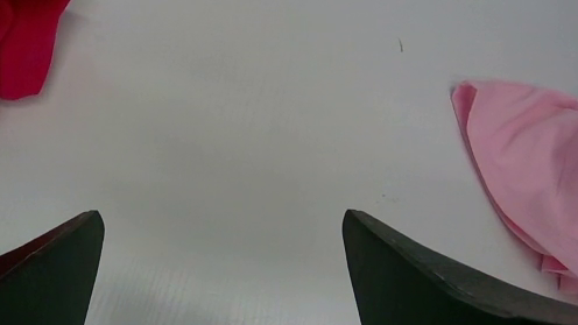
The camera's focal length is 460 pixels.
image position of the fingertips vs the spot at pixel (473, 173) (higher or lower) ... lower
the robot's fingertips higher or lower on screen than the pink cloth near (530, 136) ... lower
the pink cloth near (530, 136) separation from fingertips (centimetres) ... 34
